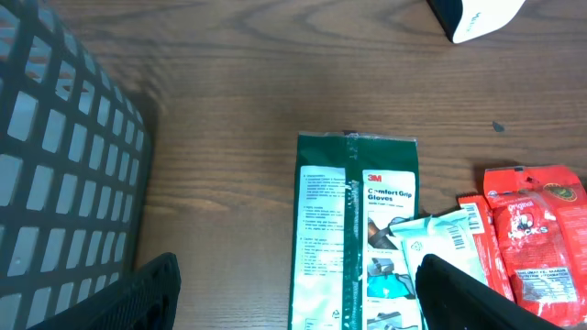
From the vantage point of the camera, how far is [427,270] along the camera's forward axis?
0.088 metres

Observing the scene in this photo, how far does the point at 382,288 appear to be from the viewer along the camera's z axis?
0.978 feet

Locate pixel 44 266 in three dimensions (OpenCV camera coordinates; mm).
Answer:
(-153, 62, 179)

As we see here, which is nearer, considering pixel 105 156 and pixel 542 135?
pixel 105 156

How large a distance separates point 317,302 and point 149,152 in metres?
0.252

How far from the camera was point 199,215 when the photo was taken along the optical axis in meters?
0.334

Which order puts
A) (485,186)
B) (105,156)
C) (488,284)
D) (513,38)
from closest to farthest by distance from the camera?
(105,156), (488,284), (485,186), (513,38)

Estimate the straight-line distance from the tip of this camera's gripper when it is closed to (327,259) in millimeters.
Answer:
228

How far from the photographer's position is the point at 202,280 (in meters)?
0.316

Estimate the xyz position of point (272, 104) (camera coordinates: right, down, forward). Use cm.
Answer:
(-2.8, -7.4, 36.8)

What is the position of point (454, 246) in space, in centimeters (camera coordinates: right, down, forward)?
(16.0, 8.2, 29.8)

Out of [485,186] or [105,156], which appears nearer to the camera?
[105,156]

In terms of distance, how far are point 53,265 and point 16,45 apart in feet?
0.430

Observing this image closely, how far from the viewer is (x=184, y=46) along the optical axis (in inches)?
15.46

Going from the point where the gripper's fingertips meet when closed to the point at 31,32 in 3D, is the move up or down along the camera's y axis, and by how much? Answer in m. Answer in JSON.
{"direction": "up", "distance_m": 0.109}

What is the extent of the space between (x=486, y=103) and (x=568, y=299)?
0.724 feet

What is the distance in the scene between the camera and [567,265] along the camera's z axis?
28.0 centimetres

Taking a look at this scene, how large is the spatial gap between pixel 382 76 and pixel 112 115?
301 mm

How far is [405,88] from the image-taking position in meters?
0.371

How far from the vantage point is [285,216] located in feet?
1.090

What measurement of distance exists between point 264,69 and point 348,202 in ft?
0.652

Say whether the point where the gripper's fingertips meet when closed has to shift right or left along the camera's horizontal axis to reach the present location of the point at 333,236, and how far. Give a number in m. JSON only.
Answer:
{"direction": "right", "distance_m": 0.041}

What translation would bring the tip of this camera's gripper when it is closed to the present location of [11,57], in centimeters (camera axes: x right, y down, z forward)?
(-14.7, -9.0, 5.9)

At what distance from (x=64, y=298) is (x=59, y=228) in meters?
0.050

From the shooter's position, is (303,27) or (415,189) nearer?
(415,189)

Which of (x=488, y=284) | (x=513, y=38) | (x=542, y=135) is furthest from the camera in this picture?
(x=513, y=38)

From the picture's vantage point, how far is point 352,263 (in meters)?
0.307
